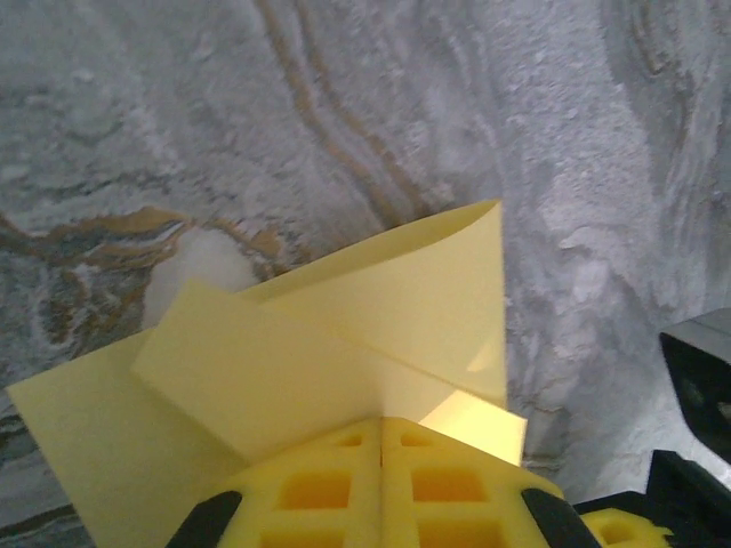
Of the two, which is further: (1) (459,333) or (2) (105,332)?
(1) (459,333)

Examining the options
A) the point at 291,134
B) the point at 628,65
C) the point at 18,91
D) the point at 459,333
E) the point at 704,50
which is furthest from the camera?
the point at 704,50

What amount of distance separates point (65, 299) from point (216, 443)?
1.27 inches

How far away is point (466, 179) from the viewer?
109 mm

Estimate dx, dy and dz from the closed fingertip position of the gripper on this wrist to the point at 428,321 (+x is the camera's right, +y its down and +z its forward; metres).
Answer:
(0.012, -0.025, 0.008)

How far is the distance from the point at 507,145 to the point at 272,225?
69 mm

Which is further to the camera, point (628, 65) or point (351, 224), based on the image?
point (628, 65)

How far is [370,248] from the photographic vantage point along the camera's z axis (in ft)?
0.300

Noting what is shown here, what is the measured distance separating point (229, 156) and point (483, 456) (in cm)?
6.4

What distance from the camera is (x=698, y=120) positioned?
193 mm

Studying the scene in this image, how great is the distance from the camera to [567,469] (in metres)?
0.174

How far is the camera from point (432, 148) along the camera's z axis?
0.327 feet

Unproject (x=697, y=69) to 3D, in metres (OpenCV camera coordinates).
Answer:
(0.134, -0.084, 0.182)

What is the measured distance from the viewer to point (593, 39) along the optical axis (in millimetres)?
131

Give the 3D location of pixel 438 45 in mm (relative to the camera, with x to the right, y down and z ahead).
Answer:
(14, -49, 96)

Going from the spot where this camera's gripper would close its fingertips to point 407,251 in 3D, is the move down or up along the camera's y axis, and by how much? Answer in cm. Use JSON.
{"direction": "up", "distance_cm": 4.0}

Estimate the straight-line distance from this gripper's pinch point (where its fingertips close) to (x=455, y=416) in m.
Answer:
0.025

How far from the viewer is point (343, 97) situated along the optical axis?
0.084 metres

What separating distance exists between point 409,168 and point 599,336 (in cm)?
11.7

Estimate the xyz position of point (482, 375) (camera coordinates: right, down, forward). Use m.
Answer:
(0.029, 0.026, 0.116)

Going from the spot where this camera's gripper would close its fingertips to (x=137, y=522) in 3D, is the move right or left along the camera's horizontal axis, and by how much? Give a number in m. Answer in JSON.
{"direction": "left", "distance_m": 0.038}

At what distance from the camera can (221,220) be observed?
0.242ft

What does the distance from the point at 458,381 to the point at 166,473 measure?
6.7cm

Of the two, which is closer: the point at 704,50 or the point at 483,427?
the point at 483,427

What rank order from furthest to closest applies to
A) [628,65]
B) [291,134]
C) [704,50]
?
1. [704,50]
2. [628,65]
3. [291,134]

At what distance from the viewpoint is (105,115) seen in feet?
0.201
